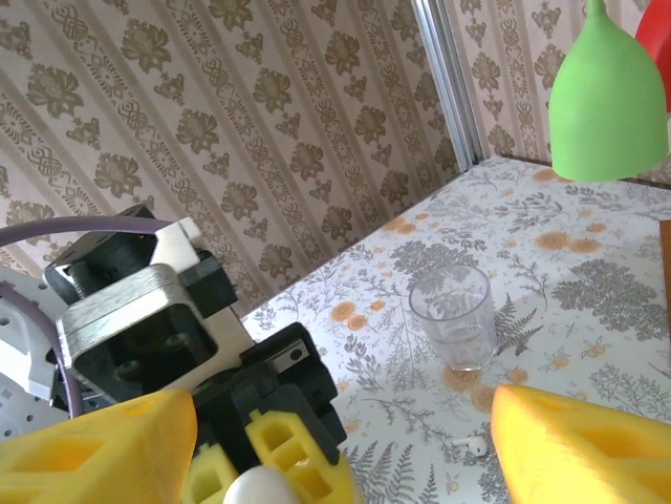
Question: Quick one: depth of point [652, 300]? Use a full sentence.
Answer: Judging by eye, point [652, 300] is 416mm from the camera.

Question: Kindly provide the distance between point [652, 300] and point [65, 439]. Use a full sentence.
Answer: The 3D distance between point [652, 300] and point [65, 439] comes to 507mm.

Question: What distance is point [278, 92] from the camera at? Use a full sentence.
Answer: The z-distance from the camera to point [278, 92] is 690mm.

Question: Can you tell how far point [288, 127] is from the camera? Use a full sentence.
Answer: Point [288, 127] lies at roughly 716mm from the camera.

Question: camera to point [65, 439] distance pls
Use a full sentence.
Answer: The depth at point [65, 439] is 70mm.

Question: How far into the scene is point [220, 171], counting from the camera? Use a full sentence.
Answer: Point [220, 171] appears at a camera distance of 695mm.

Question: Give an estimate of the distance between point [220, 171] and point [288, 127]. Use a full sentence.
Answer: The vector from point [220, 171] to point [288, 127] has a length of 141mm.

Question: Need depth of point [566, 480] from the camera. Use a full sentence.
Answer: The range from the camera to point [566, 480] is 65mm.

